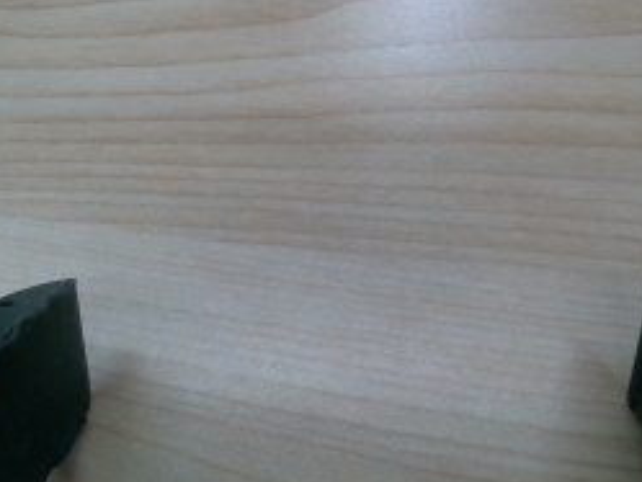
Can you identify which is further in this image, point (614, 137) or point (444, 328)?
point (614, 137)

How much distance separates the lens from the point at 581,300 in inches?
4.16

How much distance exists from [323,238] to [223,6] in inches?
2.76

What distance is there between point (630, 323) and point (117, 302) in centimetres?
9.5

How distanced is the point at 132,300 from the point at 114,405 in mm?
20

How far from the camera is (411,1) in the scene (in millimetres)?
143

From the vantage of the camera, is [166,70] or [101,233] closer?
[101,233]

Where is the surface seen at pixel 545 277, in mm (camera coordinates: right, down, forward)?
(43, 7, 108)

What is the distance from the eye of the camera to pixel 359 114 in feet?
0.412

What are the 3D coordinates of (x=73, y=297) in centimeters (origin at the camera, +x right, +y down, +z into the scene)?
(-3.6, 0.8, 8.1)

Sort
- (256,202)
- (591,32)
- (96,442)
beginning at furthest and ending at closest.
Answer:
1. (591,32)
2. (256,202)
3. (96,442)

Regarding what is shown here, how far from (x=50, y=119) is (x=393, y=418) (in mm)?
97

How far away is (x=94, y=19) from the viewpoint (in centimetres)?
13.9

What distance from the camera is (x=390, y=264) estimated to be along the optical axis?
0.109 metres

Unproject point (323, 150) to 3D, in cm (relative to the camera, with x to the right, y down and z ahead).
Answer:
(0.1, -1.9, 12.1)

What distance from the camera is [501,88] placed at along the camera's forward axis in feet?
0.427

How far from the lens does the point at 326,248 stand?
110 millimetres

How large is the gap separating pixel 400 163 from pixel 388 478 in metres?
0.063

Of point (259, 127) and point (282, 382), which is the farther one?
point (259, 127)

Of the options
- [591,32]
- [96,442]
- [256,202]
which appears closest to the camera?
[96,442]

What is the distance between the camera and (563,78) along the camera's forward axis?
0.434 ft

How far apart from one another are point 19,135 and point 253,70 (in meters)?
0.054

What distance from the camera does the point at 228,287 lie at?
0.346ft
